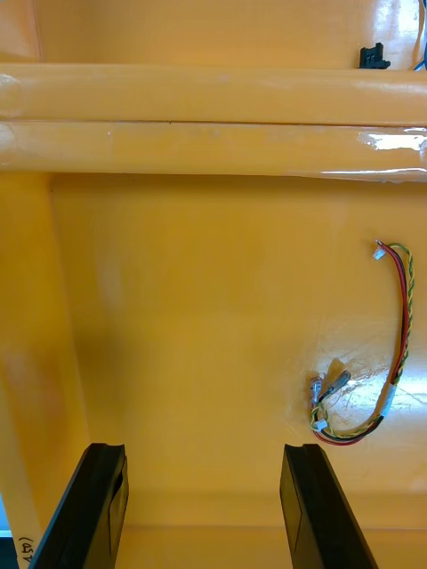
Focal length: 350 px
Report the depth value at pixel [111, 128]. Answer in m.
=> 0.11 m.
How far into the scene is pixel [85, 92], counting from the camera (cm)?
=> 10 cm.
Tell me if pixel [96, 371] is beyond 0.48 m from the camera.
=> No.
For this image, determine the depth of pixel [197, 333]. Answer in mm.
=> 208 mm.
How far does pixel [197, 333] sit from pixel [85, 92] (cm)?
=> 14 cm.
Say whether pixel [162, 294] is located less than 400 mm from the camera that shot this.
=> Yes.
